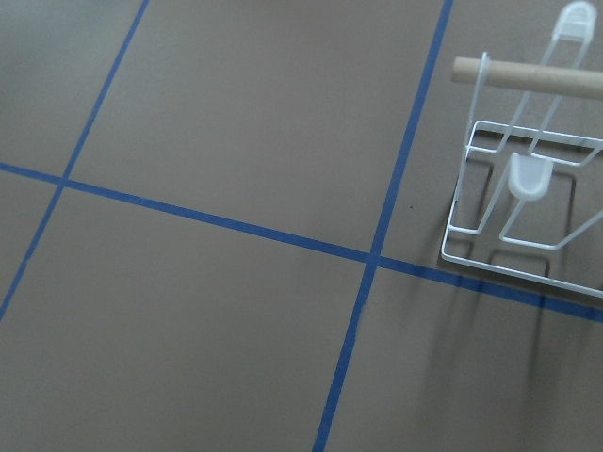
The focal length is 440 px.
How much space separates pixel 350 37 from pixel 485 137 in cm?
18.9

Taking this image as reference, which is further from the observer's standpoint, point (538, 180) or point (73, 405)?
point (73, 405)

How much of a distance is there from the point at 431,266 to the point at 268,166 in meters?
0.19

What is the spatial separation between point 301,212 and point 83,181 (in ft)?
0.93

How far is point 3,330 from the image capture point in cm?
48.8

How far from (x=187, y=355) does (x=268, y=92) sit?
0.958 feet

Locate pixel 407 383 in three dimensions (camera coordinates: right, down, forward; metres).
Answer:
(0.086, 0.131, 0.357)

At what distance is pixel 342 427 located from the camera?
0.36 meters

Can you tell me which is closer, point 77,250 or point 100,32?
point 77,250

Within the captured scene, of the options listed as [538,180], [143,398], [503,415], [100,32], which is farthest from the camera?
[100,32]

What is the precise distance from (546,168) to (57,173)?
1.759 feet

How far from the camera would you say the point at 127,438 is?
40.8 centimetres

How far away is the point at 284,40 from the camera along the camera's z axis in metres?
0.51

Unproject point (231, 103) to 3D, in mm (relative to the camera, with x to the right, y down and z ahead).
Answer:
(-82, -139, 499)

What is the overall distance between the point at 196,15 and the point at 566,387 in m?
0.57

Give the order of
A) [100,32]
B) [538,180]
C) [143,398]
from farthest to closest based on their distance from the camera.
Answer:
[100,32] > [143,398] > [538,180]

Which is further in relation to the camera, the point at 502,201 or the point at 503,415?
the point at 502,201

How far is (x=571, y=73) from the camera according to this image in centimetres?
22.1

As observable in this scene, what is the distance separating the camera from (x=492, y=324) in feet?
1.16

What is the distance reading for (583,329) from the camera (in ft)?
1.10

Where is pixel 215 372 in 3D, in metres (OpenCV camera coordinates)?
(-0.081, 0.138, 0.405)

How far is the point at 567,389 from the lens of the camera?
1.066ft

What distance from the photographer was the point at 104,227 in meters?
0.49
